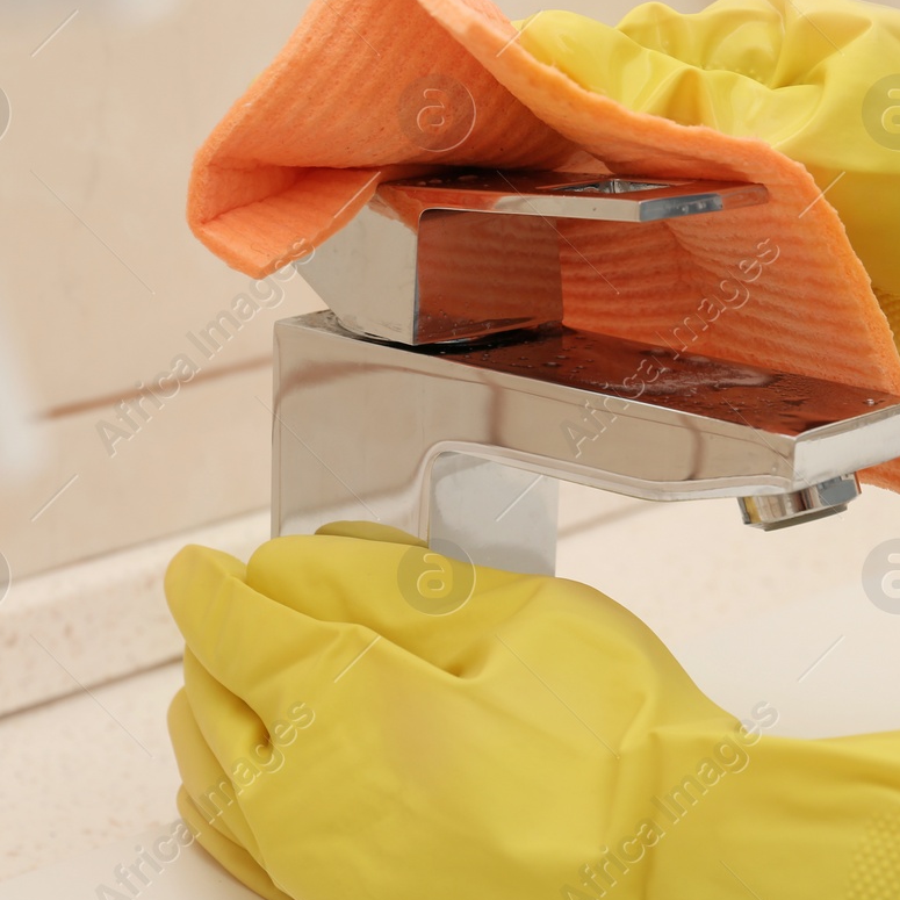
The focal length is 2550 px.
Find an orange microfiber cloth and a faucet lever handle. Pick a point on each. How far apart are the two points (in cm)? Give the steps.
Orange microfiber cloth: at (539, 124), depth ≈ 59.3 cm
Faucet lever handle: at (482, 246), depth ≈ 59.8 cm
Difference in the image plane ≈ 3.1 cm
Depth difference = 59.8 − 59.3 = 0.5 cm
Total distance = √(difference in the image plane² + depth difference²) = √(3.1² + 0.5²) = 3.1 cm
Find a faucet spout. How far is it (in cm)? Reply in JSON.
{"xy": [534, 388], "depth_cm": 57.3}
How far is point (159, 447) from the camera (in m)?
0.79
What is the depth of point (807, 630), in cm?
77.4
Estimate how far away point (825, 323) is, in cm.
57.8
